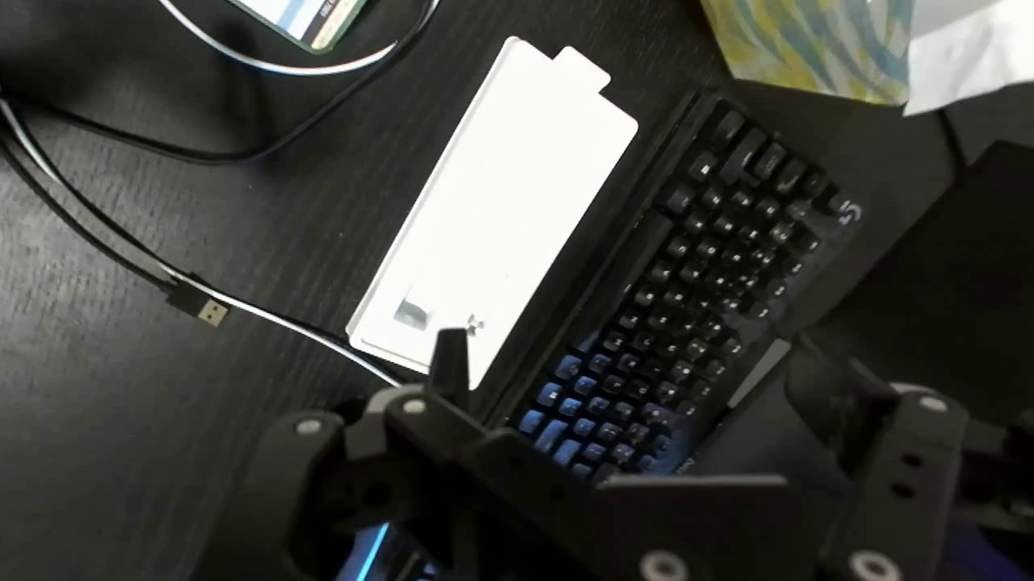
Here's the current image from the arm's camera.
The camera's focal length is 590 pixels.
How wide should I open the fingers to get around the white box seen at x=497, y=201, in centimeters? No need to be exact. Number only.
10

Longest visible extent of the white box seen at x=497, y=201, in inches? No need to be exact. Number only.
9

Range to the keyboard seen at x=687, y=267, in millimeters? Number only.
394

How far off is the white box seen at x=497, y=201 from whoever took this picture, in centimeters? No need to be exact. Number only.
37

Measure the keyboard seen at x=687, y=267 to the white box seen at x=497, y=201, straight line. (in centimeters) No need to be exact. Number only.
13

